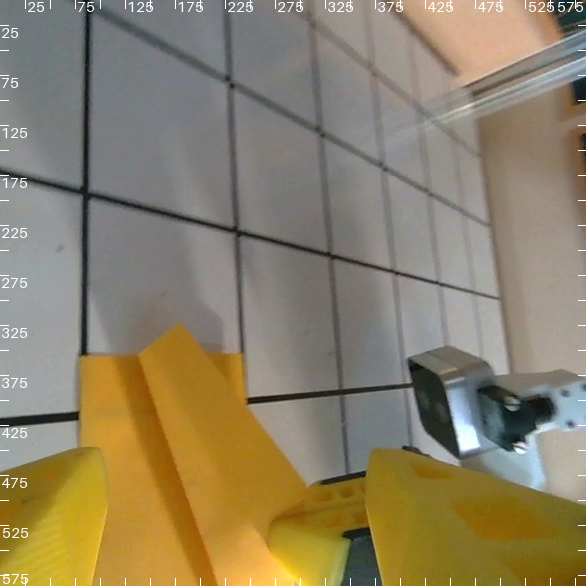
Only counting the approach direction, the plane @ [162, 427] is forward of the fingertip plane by 0.10 m.
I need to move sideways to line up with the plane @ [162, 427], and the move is 0.03 m to the left.
